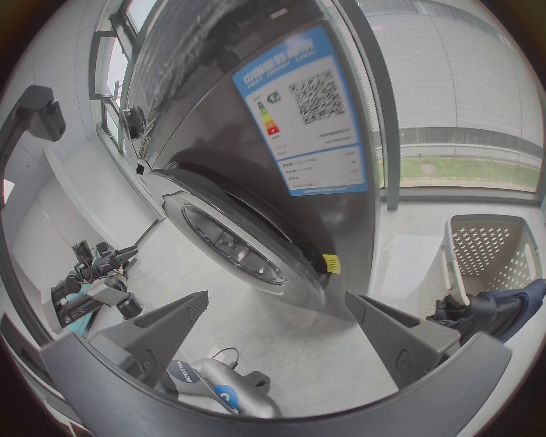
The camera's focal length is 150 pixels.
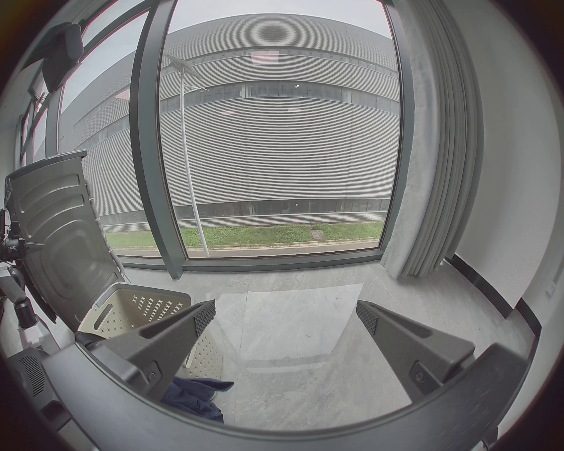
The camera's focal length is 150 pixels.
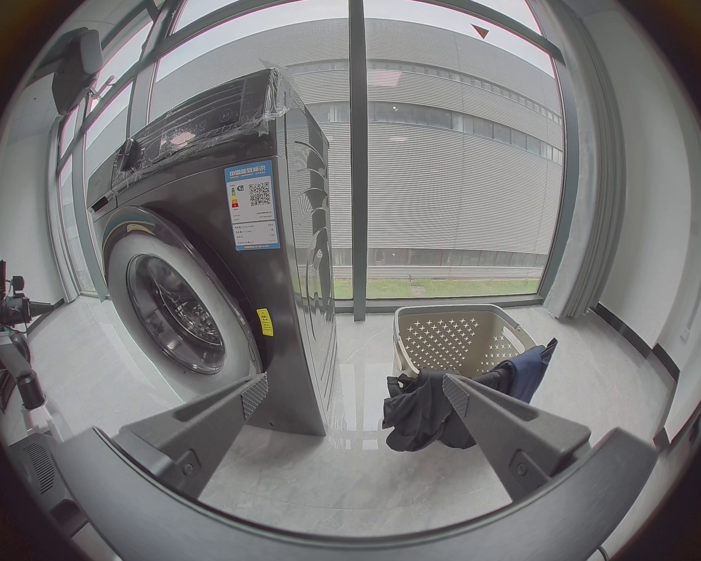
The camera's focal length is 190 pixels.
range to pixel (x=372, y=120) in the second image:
688mm
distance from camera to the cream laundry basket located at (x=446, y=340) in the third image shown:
595mm
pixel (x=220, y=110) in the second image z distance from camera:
621mm
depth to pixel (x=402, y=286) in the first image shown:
444mm
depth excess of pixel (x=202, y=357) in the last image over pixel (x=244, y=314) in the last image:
117mm
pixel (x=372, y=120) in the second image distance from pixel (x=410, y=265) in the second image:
874mm
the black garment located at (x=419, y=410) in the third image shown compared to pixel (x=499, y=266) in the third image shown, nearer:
the black garment located at (x=419, y=410) in the third image shown
